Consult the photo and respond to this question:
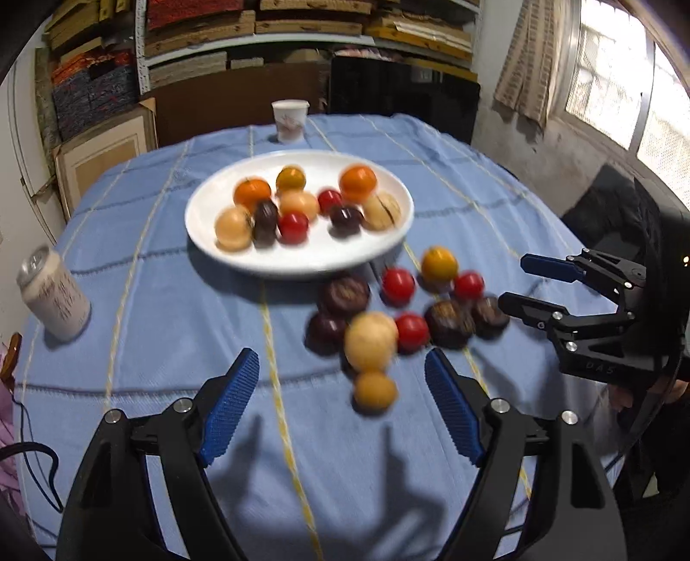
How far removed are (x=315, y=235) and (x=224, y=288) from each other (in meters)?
0.107

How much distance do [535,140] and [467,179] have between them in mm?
1285

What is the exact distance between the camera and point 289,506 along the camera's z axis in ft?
0.392

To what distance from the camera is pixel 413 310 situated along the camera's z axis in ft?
0.756

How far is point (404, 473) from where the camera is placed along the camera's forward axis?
0.458 ft

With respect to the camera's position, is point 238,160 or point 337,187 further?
point 238,160

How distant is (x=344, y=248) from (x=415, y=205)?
0.496 ft

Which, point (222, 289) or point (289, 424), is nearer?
point (289, 424)

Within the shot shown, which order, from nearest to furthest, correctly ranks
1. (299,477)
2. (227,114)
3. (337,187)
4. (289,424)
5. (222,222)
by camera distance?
1. (299,477)
2. (289,424)
3. (222,222)
4. (337,187)
5. (227,114)

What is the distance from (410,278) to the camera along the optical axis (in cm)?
22.5

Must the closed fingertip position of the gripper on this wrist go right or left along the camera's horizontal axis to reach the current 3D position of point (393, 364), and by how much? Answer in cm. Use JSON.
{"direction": "right", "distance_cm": 4.0}

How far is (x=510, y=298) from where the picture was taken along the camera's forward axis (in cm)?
16.2

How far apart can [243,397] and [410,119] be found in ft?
2.556

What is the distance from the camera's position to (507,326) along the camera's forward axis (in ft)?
0.680

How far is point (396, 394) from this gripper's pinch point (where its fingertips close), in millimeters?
61

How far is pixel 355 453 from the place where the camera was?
14.8 centimetres

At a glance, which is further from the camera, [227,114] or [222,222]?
[227,114]

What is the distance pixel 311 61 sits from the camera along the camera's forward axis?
37.86 inches

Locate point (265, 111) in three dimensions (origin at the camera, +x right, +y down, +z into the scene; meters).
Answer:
(-0.364, -0.842, 1.058)

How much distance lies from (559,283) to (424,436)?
0.281 m

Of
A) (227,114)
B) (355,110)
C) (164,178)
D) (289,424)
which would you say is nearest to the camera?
(289,424)

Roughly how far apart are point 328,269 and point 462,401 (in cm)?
14.7

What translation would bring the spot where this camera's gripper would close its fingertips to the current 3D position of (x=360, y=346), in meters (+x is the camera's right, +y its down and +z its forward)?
(0.013, 0.005, 0.037)

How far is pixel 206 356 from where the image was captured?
0.185 m

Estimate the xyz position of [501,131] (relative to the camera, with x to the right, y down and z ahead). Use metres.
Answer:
(1.038, -0.983, 1.267)

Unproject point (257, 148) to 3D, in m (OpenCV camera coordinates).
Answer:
(-0.165, -0.269, 0.458)

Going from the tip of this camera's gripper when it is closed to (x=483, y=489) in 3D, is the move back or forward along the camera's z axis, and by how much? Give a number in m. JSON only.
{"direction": "back", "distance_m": 0.090}
